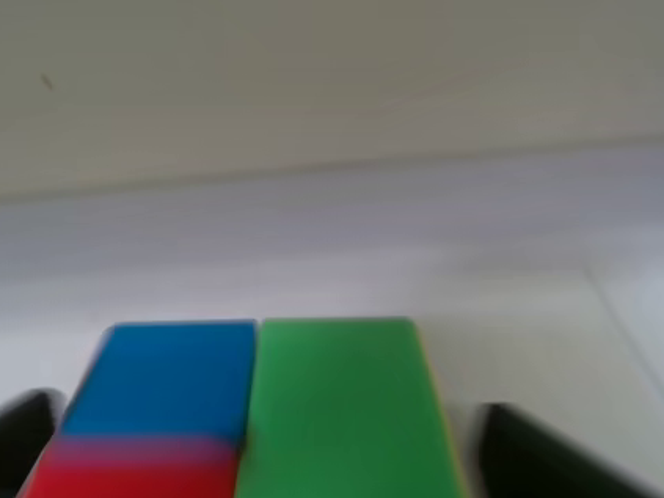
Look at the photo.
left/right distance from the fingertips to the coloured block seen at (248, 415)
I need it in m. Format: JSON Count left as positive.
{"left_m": 0.004}
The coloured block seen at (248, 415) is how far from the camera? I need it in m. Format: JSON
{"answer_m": 0.078}
